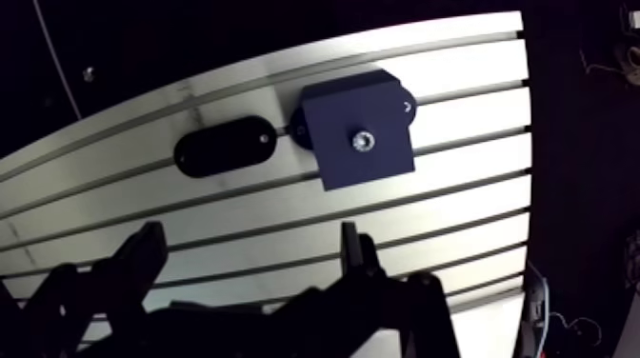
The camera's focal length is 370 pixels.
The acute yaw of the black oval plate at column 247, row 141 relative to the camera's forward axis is 79 degrees.
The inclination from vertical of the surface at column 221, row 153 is 85 degrees.
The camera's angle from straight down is 24 degrees.
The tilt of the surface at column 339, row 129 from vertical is 89 degrees.
